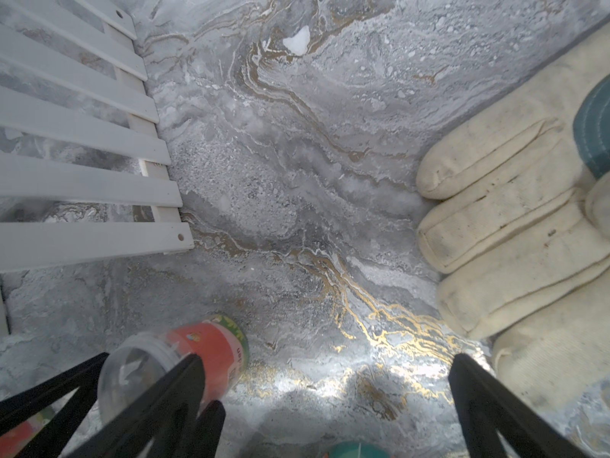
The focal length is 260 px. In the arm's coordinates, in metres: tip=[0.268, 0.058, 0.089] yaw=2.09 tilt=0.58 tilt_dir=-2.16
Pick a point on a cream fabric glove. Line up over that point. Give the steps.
Cream fabric glove: pixel (529, 221)
Spot straight below the gripper: (365, 310)
Error right in the image ~ 0.092 m
Error up in the image ~ 0.054 m
Image right, in the arm's axes = (cos(yaw), sin(yaw)) = (cos(2.09), sin(2.09)) = (-0.496, 0.868)
Image up, in the arm's axes = (-sin(yaw), cos(yaw)) = (-0.868, -0.496)
Move = error right * image right + error up * image up = 0.092 * (-0.496, 0.868) + 0.054 * (-0.868, -0.496) = (-0.093, 0.053) m
Goal = tip + move = (0.268, 0.058) + (-0.093, 0.053) = (0.175, 0.111) m
Length of the move = sqrt((-0.093)**2 + 0.053**2) = 0.107 m
Lined up before moving (within 0.02 m)? 0.107 >= 0.02, so no
